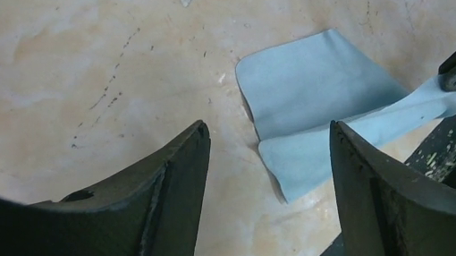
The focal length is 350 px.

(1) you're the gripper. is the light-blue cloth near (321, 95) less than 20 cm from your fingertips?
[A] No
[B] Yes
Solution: [B] Yes
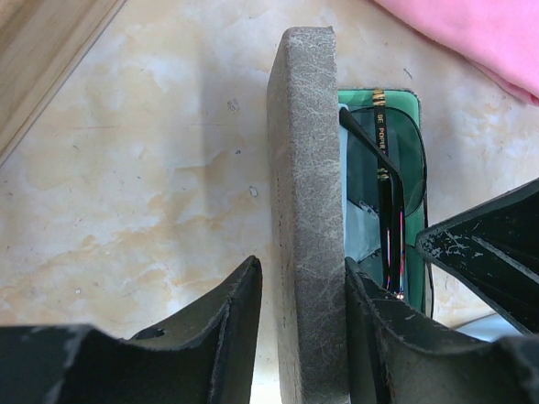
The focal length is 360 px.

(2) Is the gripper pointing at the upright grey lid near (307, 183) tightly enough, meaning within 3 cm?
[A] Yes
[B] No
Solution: [B] No
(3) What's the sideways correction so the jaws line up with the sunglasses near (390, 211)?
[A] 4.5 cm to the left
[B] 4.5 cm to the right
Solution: [B] 4.5 cm to the right
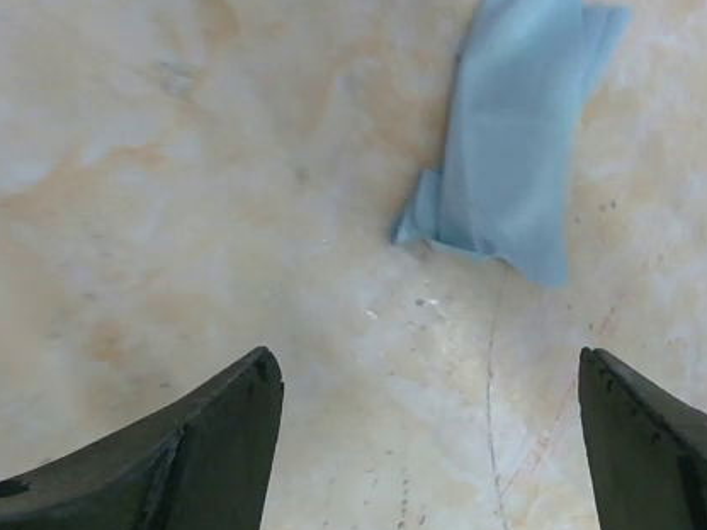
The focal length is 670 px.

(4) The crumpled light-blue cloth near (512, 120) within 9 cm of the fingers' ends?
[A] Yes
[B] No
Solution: [B] No
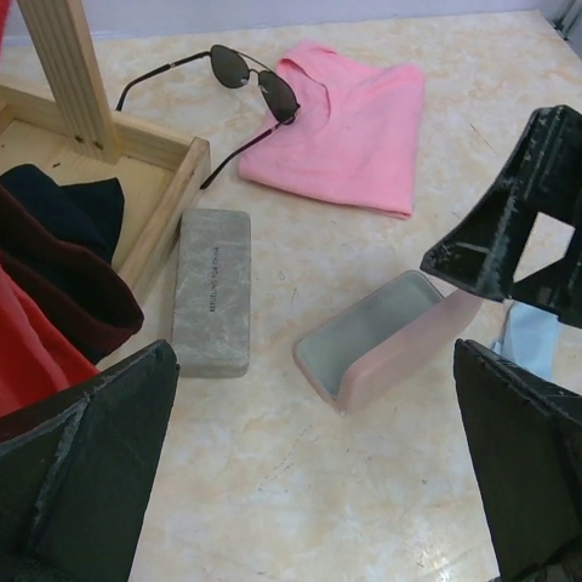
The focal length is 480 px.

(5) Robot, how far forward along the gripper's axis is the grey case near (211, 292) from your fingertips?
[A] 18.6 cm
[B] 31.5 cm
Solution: [A] 18.6 cm
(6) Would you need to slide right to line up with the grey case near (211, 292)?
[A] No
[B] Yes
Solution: [A] No
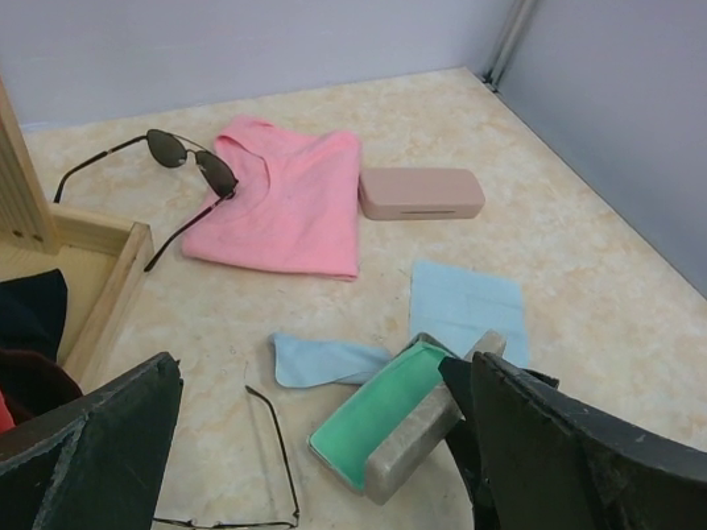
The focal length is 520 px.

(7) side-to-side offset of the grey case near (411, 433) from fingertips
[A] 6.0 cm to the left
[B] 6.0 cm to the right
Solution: [B] 6.0 cm to the right
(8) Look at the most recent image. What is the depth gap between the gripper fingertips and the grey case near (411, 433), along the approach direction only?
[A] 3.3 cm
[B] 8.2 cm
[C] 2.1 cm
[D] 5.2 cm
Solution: [B] 8.2 cm
